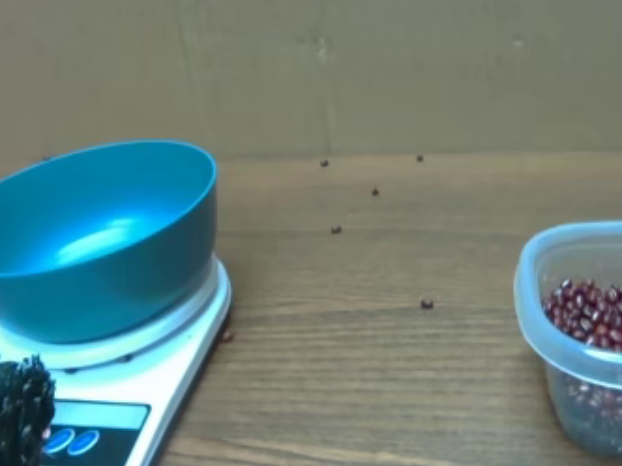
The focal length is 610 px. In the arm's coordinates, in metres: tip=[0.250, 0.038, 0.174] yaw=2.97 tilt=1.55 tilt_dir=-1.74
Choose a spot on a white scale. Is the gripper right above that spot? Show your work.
White scale: pixel (111, 399)
Going straight down, the gripper lands: below the picture
Offset right in the picture ≈ -0.147 m
Offset up in the picture ≈ 0.170 m
Picture right, in the arm's axes = (cos(yaw), sin(yaw)) = (cos(2.97), sin(2.97)) = (-0.985, 0.171)
Picture up, in the arm's axes = (-sin(yaw), cos(yaw)) = (-0.171, -0.985)
Move = offset right × picture right + offset up × picture up = -0.147 × (-0.985, 0.171) + 0.170 × (-0.171, -0.985) = (0.116, -0.193) m
Goal = tip + move = (0.250, 0.038) + (0.116, -0.193) = (0.366, -0.155) m
Length of the move = √(0.116² + (-0.193)²) = 0.225 m
Lined up (within 0.02 m)? 0.225 ≥ 0.02, so no
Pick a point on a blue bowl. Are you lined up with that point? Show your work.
Blue bowl: pixel (77, 244)
Going straight down, the gripper lands: below the picture
Offset right in the picture ≈ -0.212 m
Offset up in the picture ≈ 0.299 m
Picture right, in the arm's axes = (cos(yaw), sin(yaw)) = (cos(2.97), sin(2.97)) = (-0.985, 0.171)
Picture up, in the arm's axes = (-sin(yaw), cos(yaw)) = (-0.171, -0.985)
Move = offset right × picture right + offset up × picture up = -0.212 × (-0.985, 0.171) + 0.299 × (-0.171, -0.985) = (0.158, -0.331) m
Goal = tip + move = (0.250, 0.038) + (0.158, -0.331) = (0.408, -0.293) m
Length of the move = √(0.158² + (-0.331)²) = 0.367 m
Lined up (within 0.02 m)? 0.367 ≥ 0.02, so no
